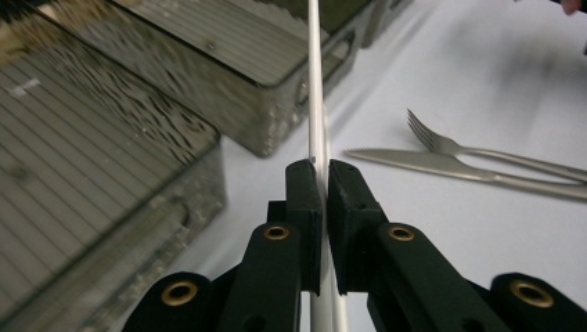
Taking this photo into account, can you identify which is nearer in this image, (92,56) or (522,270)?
(92,56)

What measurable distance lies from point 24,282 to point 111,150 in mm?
98

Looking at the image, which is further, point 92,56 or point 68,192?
point 68,192

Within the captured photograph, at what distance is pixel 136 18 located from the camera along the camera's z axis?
19.9cm

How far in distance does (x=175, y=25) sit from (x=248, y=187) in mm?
207

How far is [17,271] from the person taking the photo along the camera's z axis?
0.587 ft

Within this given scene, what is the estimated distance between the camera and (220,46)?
0.304 metres

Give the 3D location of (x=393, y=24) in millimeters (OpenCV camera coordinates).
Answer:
(120, -170, 358)

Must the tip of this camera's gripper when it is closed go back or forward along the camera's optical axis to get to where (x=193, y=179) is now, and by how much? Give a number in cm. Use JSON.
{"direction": "forward", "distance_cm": 4.0}

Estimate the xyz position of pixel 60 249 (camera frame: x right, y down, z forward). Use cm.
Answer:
(-14.7, 5.3, 18.7)

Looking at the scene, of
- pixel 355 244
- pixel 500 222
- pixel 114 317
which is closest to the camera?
pixel 355 244

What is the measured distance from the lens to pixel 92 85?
0.226m

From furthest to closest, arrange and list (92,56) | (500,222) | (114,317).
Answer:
(500,222)
(92,56)
(114,317)

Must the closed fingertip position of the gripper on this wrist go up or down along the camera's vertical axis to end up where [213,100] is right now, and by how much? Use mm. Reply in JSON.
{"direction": "up", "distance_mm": 55}

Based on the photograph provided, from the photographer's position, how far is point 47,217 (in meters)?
0.197

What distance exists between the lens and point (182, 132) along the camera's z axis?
0.184m

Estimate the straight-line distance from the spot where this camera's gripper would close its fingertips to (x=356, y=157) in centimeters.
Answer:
14.3

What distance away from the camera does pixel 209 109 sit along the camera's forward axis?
23.1cm

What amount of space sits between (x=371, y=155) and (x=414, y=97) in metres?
0.094

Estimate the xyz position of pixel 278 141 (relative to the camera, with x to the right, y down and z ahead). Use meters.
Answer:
(-0.012, -0.019, 0.241)

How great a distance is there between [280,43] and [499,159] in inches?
9.37

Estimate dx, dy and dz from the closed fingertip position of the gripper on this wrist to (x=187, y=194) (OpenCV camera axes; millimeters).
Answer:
(-65, 7, 44)

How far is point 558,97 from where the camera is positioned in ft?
1.047

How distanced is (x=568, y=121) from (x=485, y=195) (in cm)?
15.1

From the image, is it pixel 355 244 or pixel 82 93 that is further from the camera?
pixel 82 93

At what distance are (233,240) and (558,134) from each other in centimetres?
32.1

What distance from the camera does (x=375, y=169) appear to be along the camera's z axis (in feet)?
0.810
